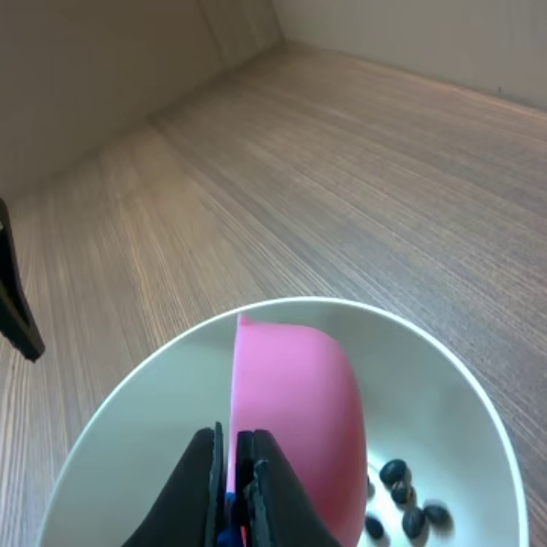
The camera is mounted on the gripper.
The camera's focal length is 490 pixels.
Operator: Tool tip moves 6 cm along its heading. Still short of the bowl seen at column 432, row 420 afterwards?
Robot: Yes
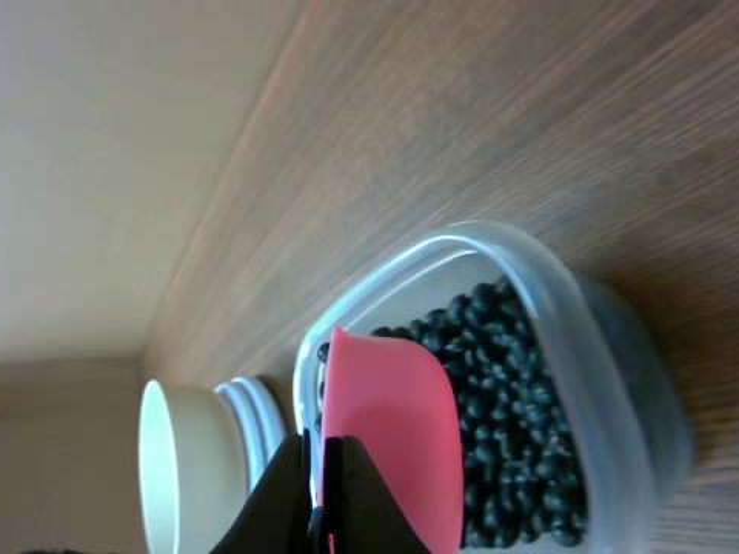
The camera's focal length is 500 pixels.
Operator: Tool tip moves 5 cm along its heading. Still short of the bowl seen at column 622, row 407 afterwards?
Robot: No
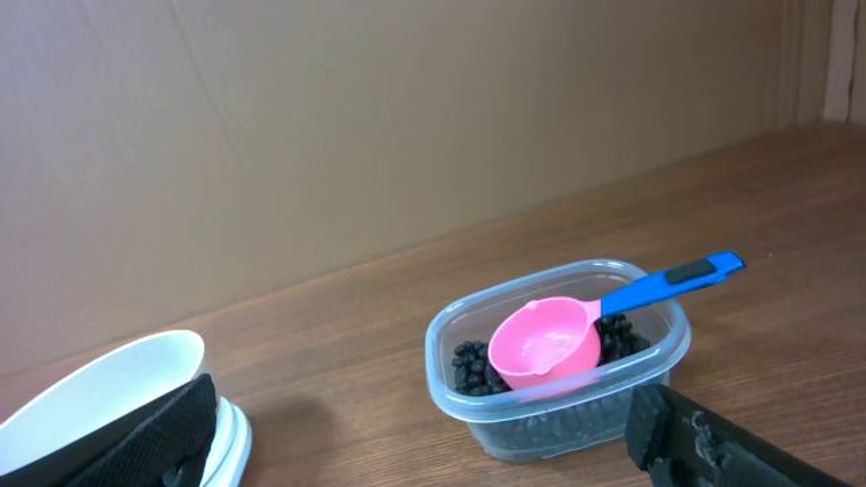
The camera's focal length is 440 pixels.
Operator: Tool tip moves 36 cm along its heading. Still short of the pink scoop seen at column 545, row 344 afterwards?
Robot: No
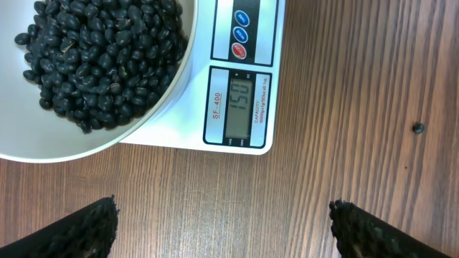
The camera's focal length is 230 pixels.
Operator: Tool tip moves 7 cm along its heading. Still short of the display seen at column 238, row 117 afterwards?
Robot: Yes
